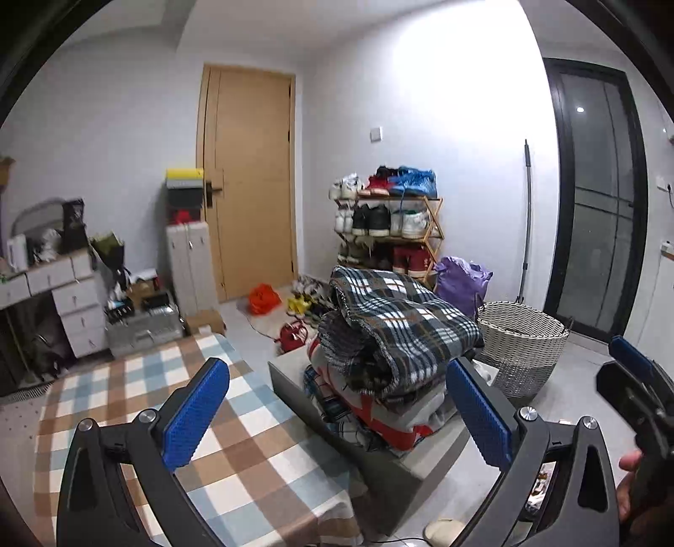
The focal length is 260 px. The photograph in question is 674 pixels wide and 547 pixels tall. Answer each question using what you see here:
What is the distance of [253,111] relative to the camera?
166.3cm

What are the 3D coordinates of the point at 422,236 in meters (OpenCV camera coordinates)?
(0.410, -0.248, 1.174)

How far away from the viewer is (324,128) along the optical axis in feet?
5.663

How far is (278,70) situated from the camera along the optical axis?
64.71 inches

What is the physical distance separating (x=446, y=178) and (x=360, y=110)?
79.7cm

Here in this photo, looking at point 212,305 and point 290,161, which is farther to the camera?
point 290,161

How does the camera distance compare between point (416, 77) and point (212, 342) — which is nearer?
point (212, 342)

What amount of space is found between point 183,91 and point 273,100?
2.568 feet

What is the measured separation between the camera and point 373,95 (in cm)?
135.9

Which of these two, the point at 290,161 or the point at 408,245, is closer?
the point at 408,245

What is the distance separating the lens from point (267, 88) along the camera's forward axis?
1.658 meters

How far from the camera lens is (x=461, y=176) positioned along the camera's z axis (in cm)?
113.7

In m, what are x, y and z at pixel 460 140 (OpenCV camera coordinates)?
(0.645, -0.770, 1.082)

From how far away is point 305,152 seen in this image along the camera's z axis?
6.346ft

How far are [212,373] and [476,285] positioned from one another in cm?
114.6

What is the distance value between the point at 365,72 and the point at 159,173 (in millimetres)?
1576

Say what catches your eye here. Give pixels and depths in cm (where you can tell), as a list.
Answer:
- folded dark plaid fleece garment [400, 328]
- purple bag [461, 282]: 107.2 cm
- woven laundry basket [522, 341]
- shoe rack [414, 240]: 118.9 cm

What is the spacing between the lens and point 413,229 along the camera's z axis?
3.863ft
